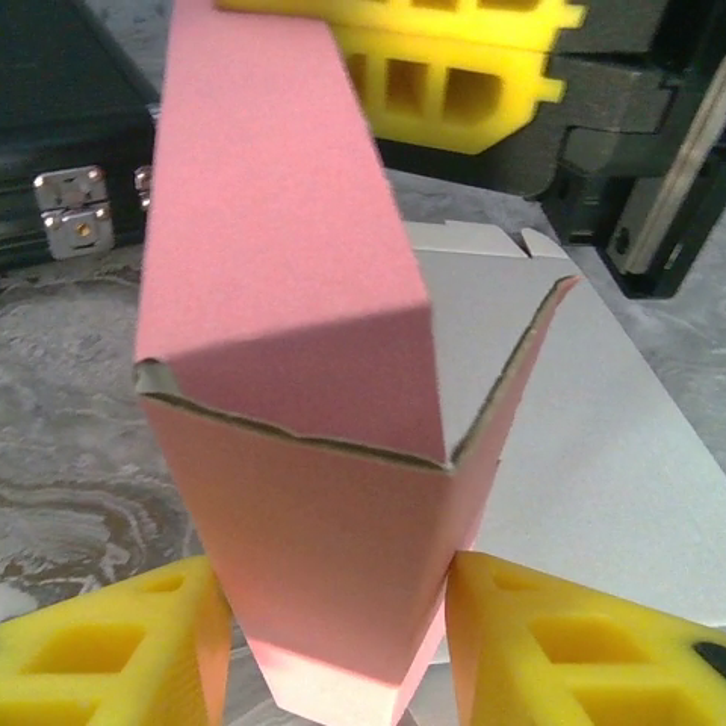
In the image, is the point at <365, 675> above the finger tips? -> No.
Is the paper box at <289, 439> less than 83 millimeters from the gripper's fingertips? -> Yes.
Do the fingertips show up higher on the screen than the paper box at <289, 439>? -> No.
